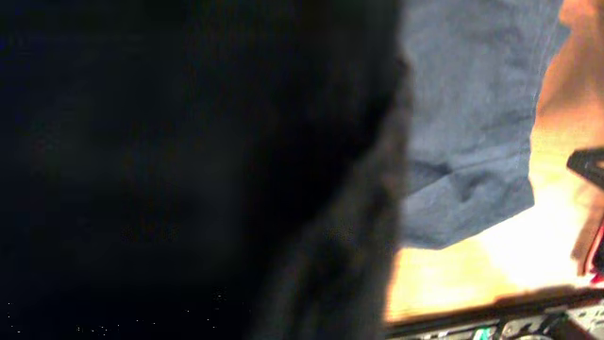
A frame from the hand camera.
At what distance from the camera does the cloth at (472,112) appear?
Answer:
0.318 m
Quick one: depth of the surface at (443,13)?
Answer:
0.274 m
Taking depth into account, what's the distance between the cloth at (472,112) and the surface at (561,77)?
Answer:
0.118 m
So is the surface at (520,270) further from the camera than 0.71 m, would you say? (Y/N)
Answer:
N
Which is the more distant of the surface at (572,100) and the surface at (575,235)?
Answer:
the surface at (575,235)
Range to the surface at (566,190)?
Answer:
0.406 m
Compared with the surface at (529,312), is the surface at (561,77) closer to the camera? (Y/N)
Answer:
Y
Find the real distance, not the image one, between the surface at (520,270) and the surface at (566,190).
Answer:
0.128 m
